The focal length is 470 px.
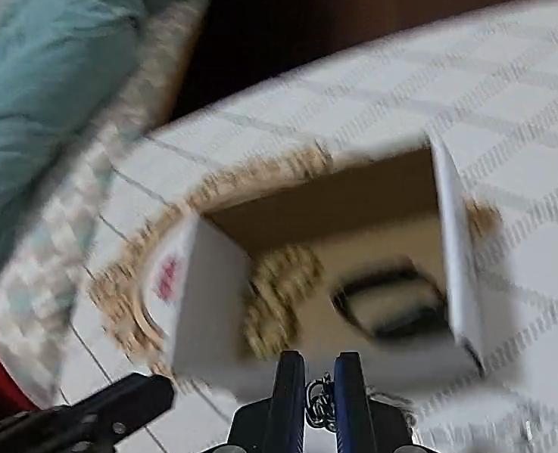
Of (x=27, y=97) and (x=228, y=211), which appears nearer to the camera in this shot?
(x=228, y=211)

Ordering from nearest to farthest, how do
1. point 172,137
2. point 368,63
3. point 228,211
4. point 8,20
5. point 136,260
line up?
point 228,211 < point 368,63 < point 136,260 < point 172,137 < point 8,20

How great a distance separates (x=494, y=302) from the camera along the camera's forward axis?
0.257m

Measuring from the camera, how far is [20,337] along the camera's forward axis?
49.2cm

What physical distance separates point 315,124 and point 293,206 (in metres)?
0.131

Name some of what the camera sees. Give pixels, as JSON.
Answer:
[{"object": "silver chain", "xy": [318, 402]}]

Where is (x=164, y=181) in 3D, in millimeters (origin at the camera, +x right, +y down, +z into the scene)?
(-128, -50, 509)

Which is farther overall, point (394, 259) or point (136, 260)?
point (136, 260)

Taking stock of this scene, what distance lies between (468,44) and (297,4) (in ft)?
4.219

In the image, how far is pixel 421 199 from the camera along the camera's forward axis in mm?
298

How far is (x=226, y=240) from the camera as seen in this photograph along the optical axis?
1.170ft

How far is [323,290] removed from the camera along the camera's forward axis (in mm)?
325

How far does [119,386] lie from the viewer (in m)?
0.189

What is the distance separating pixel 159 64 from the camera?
765 mm

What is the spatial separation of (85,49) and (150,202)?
296mm

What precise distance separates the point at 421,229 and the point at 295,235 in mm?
94

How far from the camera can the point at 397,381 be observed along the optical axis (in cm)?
26.0

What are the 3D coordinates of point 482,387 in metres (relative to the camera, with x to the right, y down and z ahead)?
(0.115, 0.091, 0.236)
